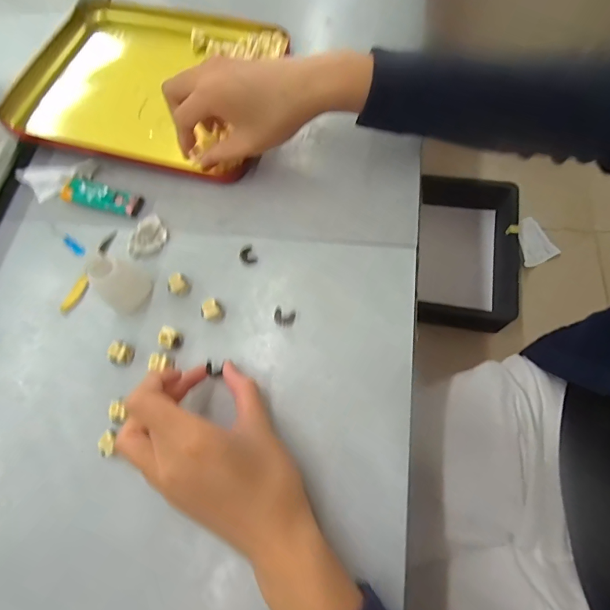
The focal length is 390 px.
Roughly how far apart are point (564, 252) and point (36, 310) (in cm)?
122.0

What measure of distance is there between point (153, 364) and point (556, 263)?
113.9 centimetres

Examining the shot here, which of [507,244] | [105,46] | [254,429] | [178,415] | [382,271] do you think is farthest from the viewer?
[507,244]

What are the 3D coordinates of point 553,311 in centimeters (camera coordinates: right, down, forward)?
(65.0, 1.6, 102.7)

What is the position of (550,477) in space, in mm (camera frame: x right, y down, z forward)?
(220, 155, 355)

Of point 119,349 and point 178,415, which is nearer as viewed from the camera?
point 178,415

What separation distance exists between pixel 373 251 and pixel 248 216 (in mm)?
115

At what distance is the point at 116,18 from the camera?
0.437 m

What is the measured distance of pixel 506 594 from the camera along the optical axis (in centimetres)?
34.3

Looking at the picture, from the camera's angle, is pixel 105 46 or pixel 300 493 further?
pixel 105 46

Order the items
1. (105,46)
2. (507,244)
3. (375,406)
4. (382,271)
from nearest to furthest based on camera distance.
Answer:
(375,406)
(382,271)
(105,46)
(507,244)

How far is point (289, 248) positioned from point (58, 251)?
0.208 m

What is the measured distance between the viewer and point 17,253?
350 millimetres

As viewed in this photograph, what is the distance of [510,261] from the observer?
1061 mm

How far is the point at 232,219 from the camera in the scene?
0.349 meters

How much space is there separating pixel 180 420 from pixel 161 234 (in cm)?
18.7

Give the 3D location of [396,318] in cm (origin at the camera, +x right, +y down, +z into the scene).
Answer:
(7.1, 1.0, 30.3)

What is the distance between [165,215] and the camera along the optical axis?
0.354 m

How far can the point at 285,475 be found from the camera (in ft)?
0.763

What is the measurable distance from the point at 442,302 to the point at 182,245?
0.770 meters

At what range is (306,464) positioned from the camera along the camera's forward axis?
0.267 meters

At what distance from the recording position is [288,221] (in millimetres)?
345

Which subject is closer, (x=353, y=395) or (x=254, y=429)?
(x=254, y=429)
